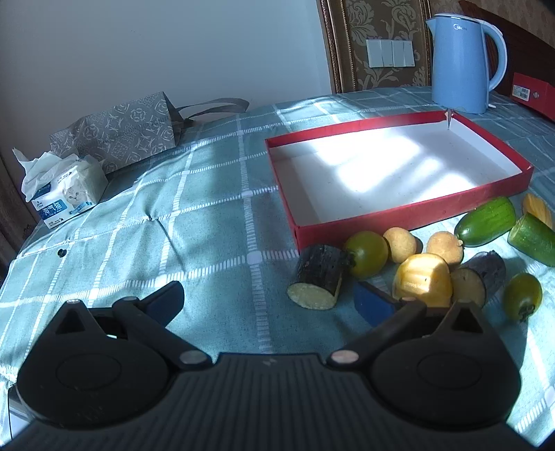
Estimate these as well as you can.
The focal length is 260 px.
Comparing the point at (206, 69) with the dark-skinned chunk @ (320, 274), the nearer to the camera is the dark-skinned chunk @ (320, 274).
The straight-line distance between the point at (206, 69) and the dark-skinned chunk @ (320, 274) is 695 millimetres.
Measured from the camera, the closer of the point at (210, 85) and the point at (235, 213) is the point at (235, 213).
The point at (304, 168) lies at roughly 306 millimetres from the camera.
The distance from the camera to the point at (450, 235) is 158 millimetres.
